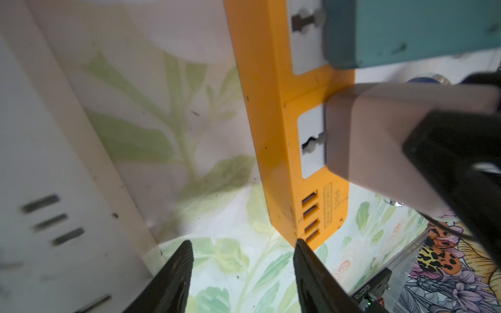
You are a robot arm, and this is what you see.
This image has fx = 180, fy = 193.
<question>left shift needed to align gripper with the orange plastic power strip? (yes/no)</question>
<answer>No.</answer>
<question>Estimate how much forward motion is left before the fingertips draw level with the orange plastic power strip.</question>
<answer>Approximately 19 mm.</answer>
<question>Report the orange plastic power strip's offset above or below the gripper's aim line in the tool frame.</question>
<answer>Estimate: 14 mm up.</answer>
